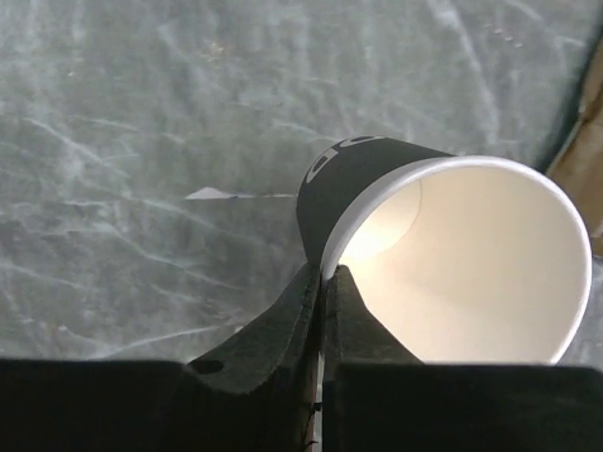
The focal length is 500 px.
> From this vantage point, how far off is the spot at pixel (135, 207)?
0.269 m.
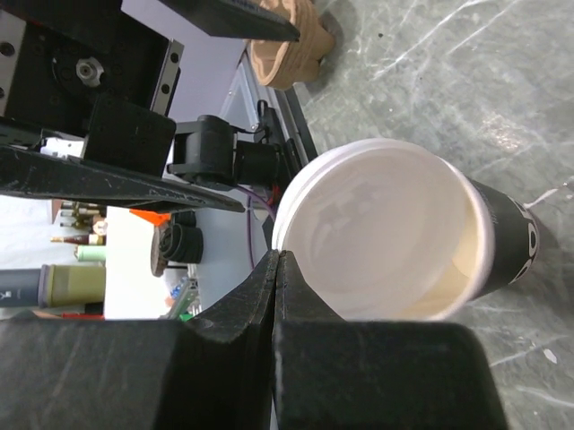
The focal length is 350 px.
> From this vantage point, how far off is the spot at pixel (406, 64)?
0.326 m.
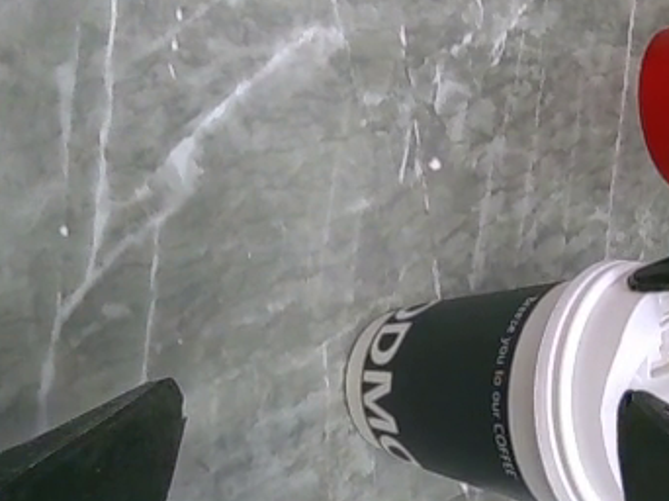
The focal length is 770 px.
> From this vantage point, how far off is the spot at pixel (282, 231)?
0.296 m.
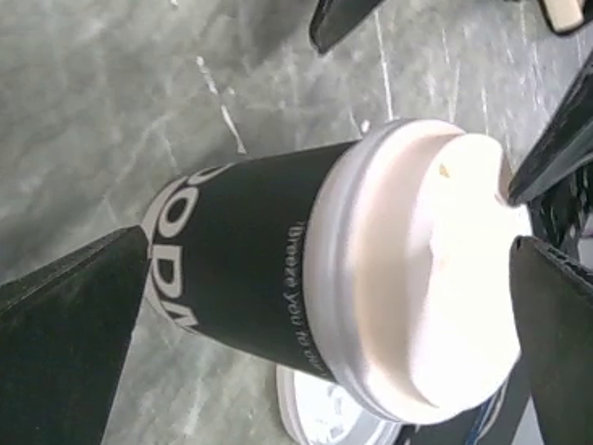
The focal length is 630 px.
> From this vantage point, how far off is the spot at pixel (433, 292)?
0.160 m.
